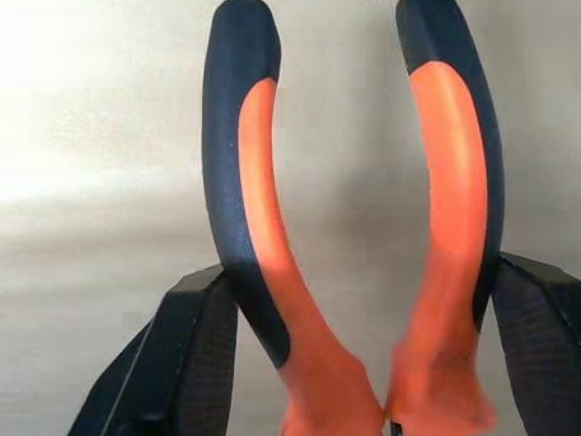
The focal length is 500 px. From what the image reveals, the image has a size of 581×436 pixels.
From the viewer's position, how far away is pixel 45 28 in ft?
0.564

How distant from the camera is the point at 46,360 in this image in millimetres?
155

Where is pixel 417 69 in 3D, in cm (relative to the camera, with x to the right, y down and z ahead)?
(2.3, -2.7, 9.2)

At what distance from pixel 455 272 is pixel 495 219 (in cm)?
1.2

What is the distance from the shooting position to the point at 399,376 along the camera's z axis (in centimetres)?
9.3

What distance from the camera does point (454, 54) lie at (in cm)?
8.8

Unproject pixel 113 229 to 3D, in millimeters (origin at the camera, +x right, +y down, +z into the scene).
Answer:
(-56, 4, 162)

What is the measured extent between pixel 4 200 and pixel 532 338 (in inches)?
6.17

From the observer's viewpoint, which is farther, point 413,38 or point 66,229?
point 66,229

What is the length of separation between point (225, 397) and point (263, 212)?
33 mm

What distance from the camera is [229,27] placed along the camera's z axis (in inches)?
3.47

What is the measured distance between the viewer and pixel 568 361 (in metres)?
0.068

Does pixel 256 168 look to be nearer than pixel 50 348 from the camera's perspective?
Yes

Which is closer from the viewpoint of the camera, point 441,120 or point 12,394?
point 441,120

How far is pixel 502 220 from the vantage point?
90 mm

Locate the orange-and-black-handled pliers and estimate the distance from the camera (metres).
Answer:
(454, 224), 0.088 metres

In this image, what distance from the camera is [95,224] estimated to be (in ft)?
0.533

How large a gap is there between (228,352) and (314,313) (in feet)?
0.057
